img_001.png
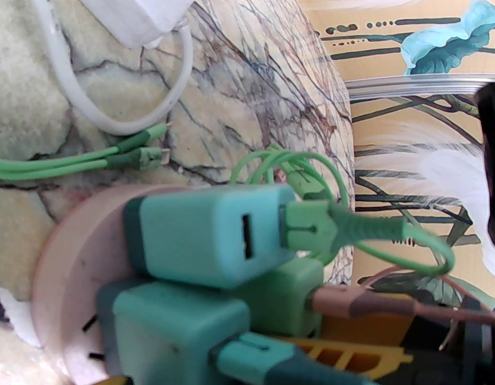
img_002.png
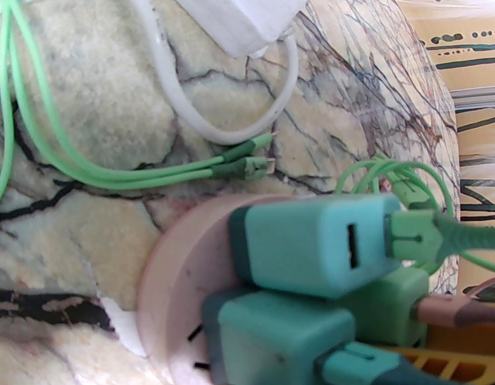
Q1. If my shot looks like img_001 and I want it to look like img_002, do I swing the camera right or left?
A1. left

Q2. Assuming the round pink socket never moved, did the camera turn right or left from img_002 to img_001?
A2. right

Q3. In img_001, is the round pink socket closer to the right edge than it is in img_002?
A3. no

